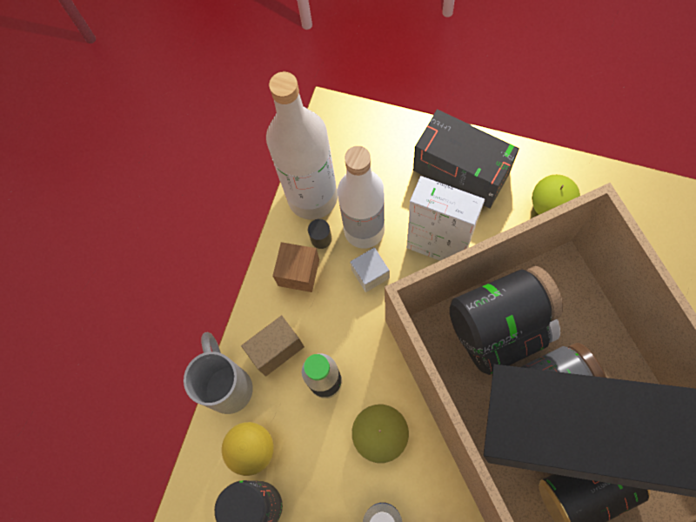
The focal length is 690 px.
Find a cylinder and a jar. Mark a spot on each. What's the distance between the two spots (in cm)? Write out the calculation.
Cylinder: pixel (319, 233), depth ≈ 96.4 cm
Jar: pixel (505, 310), depth ≈ 78.6 cm
Offset in the image plane ≈ 24.0 cm
Depth offset = 96.4 - 78.6 = 17.8 cm
Straight-line distance = √(offset in the image plane² + depth offset²) = √(24.0² + 17.8²) = 29.9 cm
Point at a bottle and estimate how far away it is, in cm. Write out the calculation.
Location: (300, 151)
Edge pixels: (270, 155), (327, 136)
Apparent size = √((327 - 270)² + (155 - 136)²) = 60 px
True size ≈ 7.3 cm
Depth = focal length × true size / apparent size = 690 × 7.3 / 60 = 84.0 cm
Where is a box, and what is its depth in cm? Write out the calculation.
Location: (272, 345)
Edge pixels: (252, 361), (293, 331)
Apparent size = √((293 - 252)² + (361 - 331)²) = 51 px
True size ≈ 6.5 cm
Depth = focal length × true size / apparent size = 690 × 6.5 / 51 = 87.9 cm
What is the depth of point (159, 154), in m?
1.763
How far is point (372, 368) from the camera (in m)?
0.940
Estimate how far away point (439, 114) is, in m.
0.968
